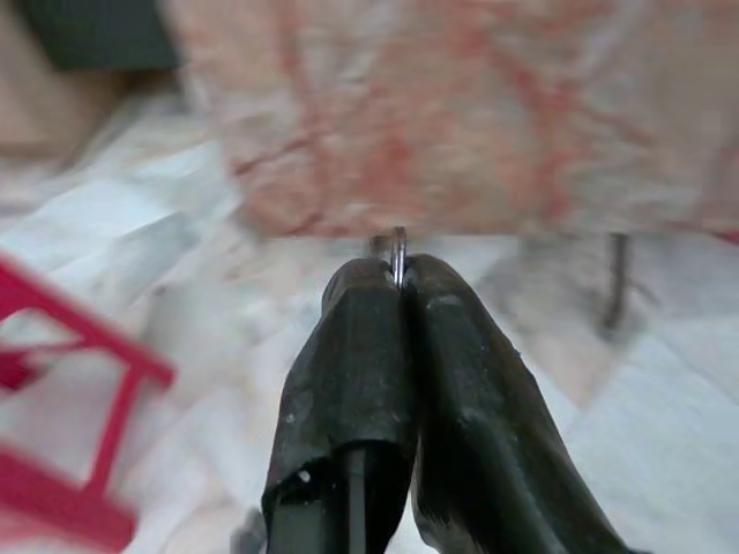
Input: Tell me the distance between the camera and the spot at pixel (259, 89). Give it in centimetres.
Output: The spot at pixel (259, 89) sits about 60.8 cm away.
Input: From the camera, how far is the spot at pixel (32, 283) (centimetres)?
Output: About 65.1 cm from the camera.
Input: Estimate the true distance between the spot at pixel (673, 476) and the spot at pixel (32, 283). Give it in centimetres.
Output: They're about 101.1 cm apart.
